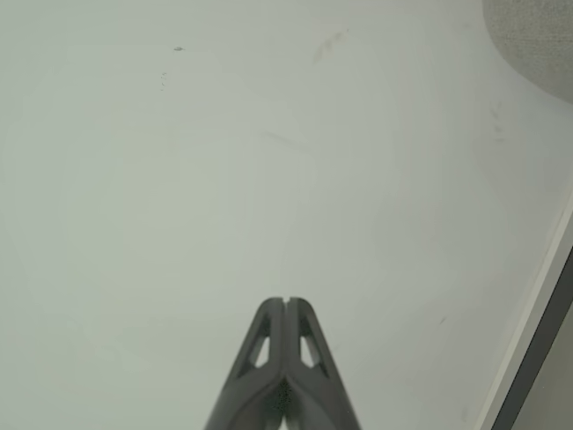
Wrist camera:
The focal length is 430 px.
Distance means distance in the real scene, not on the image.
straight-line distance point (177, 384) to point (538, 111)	64.6 cm
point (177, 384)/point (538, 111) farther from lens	Point (177, 384)
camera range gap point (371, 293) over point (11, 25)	13.5 cm
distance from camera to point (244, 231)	58.2 cm
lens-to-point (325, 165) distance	55.8 cm
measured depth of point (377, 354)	66.0 cm
